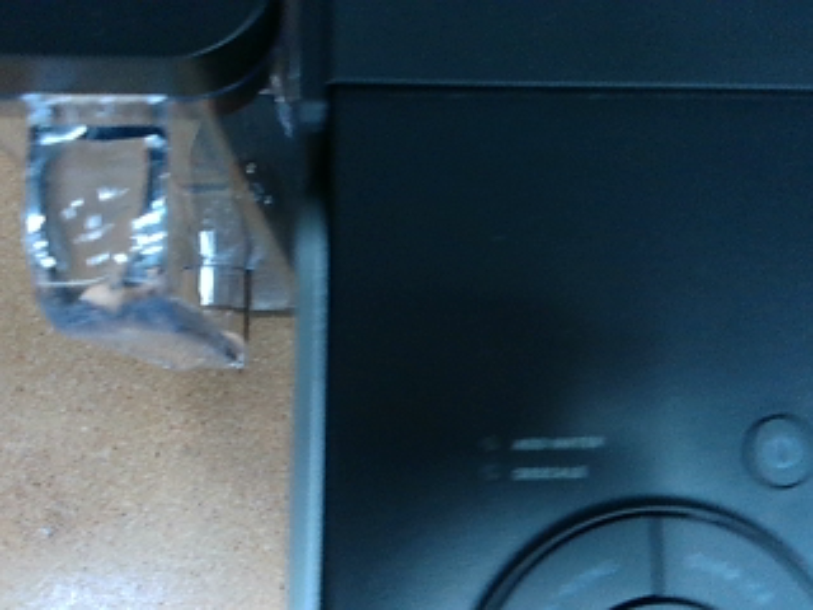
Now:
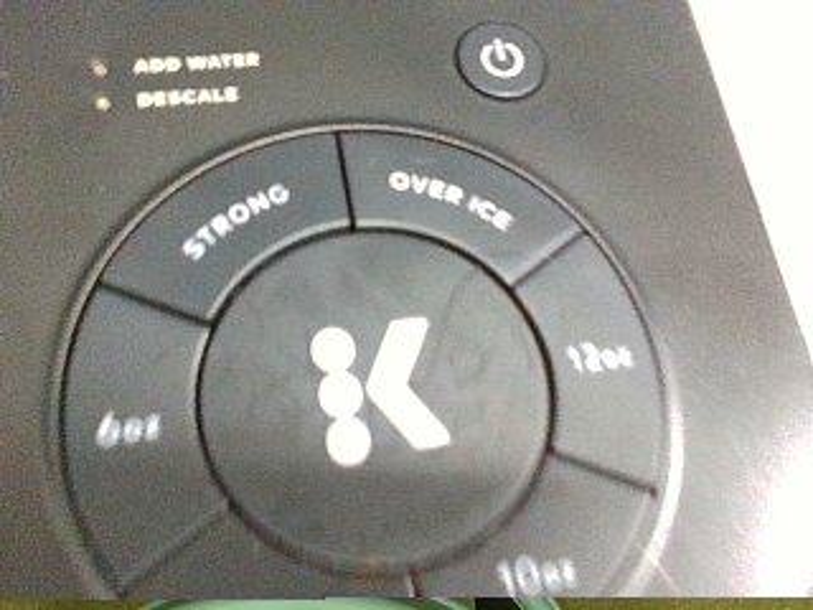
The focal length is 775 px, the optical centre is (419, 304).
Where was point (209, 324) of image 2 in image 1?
out of view
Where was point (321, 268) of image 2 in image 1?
out of view
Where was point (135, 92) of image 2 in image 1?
[512, 467]
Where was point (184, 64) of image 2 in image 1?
[547, 445]
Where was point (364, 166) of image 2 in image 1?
[671, 545]
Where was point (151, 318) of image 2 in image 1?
out of view
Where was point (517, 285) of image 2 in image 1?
out of view
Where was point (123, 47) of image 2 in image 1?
[505, 427]
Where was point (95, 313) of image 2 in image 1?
out of view
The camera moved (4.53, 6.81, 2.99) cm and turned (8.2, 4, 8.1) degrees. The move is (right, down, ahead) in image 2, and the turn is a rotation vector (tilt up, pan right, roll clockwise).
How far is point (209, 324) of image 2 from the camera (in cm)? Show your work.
In image 1: out of view, so can't triangulate
Depth ~ 8.5 cm
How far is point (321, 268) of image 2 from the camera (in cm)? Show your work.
In image 1: out of view, so can't triangulate
Depth ~ 8.9 cm
